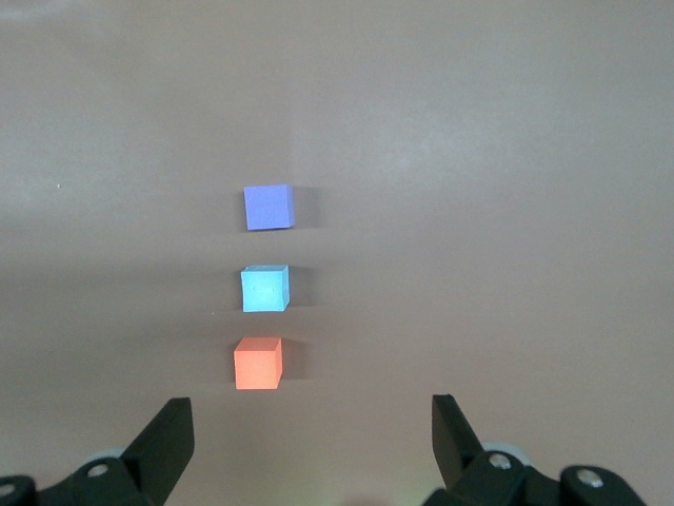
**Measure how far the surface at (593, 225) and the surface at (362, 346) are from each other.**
Approximately 406mm.

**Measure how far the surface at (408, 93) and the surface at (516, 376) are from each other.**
Approximately 481mm.

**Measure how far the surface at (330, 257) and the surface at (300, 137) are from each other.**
Approximately 189mm.

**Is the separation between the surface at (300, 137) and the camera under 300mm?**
No.

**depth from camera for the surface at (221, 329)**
Approximately 665mm.

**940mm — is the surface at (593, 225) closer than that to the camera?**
Yes.

